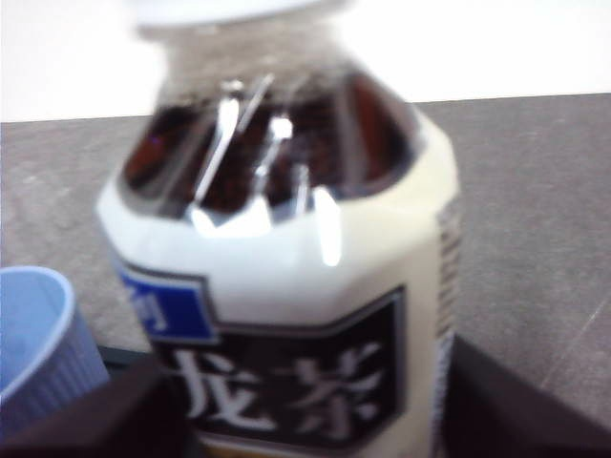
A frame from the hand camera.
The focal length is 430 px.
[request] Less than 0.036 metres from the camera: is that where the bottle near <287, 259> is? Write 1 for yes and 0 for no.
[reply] 0
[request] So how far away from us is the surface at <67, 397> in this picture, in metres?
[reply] ~0.135 metres
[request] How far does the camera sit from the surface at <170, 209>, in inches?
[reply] ~2.4 inches
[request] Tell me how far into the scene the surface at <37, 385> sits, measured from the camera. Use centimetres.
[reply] ~12.3 centimetres
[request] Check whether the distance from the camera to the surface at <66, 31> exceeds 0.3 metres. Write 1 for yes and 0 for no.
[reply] 1
